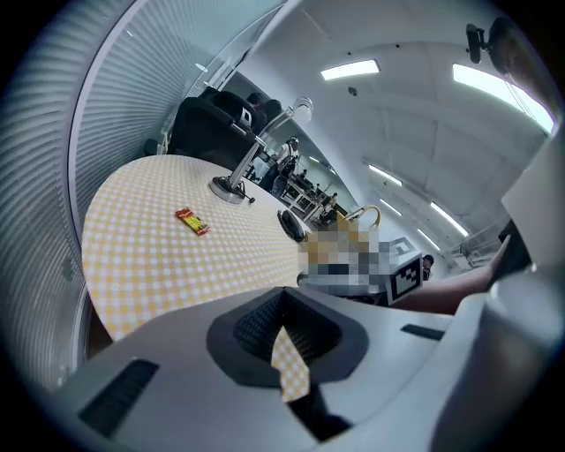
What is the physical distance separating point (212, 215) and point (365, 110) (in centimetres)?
433.9

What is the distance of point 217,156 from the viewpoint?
667 millimetres

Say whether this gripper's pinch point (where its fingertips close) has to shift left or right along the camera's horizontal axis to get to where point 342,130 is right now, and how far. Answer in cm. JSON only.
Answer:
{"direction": "right", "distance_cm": 187.9}

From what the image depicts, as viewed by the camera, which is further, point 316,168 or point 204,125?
point 316,168

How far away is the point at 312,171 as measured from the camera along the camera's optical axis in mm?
5042

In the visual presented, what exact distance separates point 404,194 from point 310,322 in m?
6.066

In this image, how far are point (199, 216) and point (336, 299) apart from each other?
355 millimetres

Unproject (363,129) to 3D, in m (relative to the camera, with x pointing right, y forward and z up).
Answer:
(2.412, 3.093, 2.823)

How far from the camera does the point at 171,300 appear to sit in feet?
0.474

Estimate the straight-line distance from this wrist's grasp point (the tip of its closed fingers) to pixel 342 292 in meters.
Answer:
0.118

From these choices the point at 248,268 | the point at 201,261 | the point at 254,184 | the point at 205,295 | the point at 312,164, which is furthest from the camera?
the point at 312,164

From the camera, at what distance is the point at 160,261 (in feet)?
0.562

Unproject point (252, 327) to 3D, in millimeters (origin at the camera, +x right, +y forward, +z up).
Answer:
(-16, 64, -59)

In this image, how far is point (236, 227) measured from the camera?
392 mm

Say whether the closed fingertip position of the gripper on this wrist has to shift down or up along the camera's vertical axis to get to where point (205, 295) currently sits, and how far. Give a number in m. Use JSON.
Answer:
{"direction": "down", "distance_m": 0.064}

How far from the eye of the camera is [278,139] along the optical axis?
3768mm

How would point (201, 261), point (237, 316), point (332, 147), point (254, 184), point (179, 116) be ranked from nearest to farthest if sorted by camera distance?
point (237, 316), point (201, 261), point (179, 116), point (254, 184), point (332, 147)

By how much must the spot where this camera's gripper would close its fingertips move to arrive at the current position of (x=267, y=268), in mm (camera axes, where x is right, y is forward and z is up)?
(-45, 234, -66)

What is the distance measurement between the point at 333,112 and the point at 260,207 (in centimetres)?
415.9

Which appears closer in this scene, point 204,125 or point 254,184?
point 204,125

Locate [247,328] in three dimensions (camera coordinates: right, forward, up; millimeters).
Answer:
(-18, 60, -56)

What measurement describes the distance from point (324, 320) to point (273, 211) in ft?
2.213

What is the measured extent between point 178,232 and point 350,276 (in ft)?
1.099

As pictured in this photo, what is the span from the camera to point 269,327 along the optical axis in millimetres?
80

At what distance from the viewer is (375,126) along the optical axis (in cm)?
271.2

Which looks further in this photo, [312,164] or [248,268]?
[312,164]

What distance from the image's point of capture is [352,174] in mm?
4898
